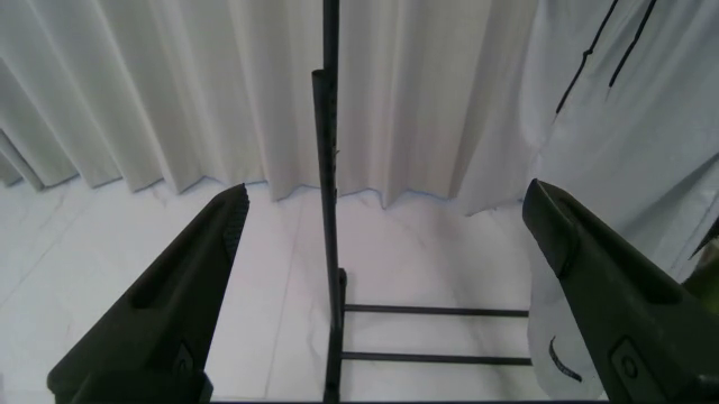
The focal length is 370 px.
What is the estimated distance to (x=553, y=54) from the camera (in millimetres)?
542

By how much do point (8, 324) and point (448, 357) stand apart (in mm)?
1233

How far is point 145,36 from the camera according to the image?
108.0 cm

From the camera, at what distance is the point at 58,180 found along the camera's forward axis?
4.644ft

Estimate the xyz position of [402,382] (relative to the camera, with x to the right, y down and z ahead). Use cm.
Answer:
(11.5, 46.8, 94.4)

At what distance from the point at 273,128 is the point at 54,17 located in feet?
2.194

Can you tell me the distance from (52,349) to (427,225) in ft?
3.927

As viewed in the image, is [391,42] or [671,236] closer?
[671,236]

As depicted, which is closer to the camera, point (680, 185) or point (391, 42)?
point (680, 185)

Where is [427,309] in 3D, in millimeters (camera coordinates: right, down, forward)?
(207, 318, 1089)

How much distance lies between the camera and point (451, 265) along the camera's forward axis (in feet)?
4.009

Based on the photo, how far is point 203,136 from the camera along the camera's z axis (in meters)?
1.342

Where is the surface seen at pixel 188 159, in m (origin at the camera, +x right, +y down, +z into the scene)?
(-0.663, -0.169, 1.404)

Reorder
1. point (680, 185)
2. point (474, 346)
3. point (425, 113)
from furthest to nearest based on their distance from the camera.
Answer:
point (425, 113)
point (474, 346)
point (680, 185)

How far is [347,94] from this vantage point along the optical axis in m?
1.208

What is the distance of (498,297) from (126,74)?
4.428ft

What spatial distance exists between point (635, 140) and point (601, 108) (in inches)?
2.47

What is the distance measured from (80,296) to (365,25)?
118.6 cm

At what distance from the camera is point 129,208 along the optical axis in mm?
1372

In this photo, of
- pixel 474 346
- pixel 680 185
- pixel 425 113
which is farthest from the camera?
pixel 425 113

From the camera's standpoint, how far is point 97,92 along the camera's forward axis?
3.853 ft

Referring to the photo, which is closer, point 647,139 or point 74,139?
point 647,139

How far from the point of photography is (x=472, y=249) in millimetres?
1274
